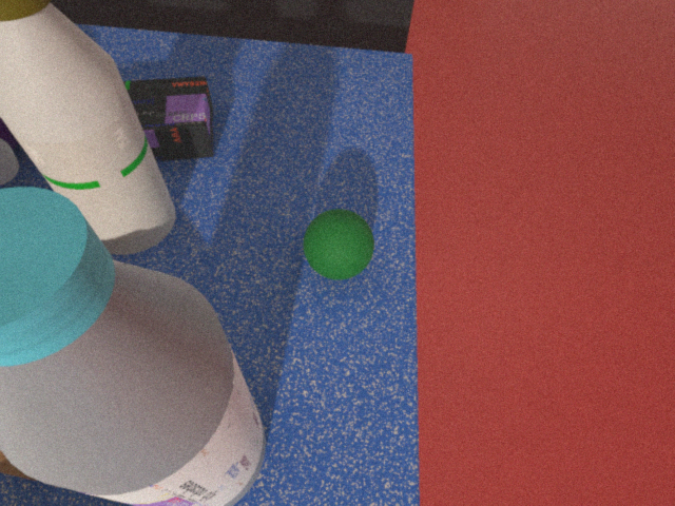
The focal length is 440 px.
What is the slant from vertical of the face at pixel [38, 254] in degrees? Approx. 90°.
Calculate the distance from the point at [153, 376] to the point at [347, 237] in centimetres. Approx. 15.7 cm.
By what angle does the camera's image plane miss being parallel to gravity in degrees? Approx. 56°.
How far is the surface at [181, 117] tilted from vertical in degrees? Approx. 90°.
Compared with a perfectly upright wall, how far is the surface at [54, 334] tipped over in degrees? Approx. 0°.
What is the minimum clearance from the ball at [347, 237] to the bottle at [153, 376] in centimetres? Approx. 7.8 cm.
